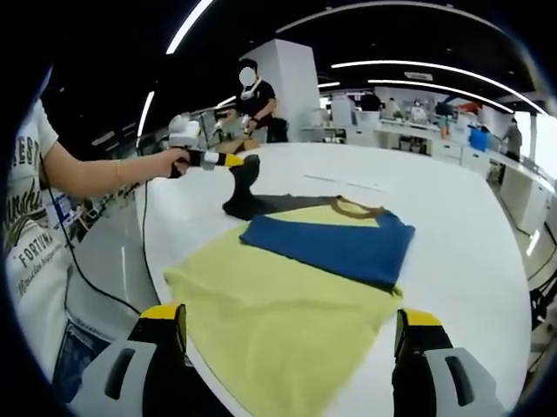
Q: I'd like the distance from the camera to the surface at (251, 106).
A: 1416 millimeters
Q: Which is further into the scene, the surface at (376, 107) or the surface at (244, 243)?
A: the surface at (376, 107)
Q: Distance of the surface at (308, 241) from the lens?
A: 342 millimeters
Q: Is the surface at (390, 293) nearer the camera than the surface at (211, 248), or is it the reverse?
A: the surface at (390, 293)
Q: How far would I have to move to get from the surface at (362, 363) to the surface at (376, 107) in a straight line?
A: 4684 millimeters
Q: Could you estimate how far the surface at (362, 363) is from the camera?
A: 149 millimeters
